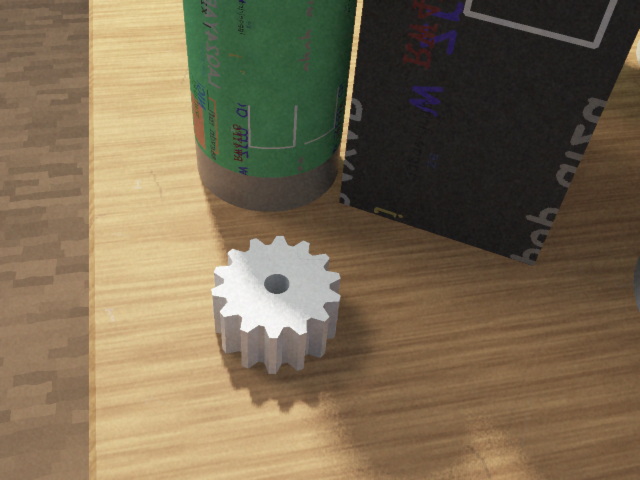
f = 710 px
How far into the scene is the spot at pixel (387, 207), counting from the camera? Round it. -> 9 in
Seen from the camera, which is farther off, the spot at pixel (208, 61) or the spot at pixel (201, 169)? -> The spot at pixel (201, 169)
How far from the camera would you say the gear at (275, 316) is? Round it. -> 7 in
what depth is the spot at pixel (272, 14) at
Round it. -> 7 in
Quick check: how far is the gear at (275, 316) from the spot at pixel (208, 61)? Round it. -> 3 in
Who's closer to the camera, the spot at pixel (124, 119) or the spot at pixel (482, 140)? -> The spot at pixel (482, 140)
Estimate the distance from the camera to the spot at pixel (221, 78). Round it. -> 8 in
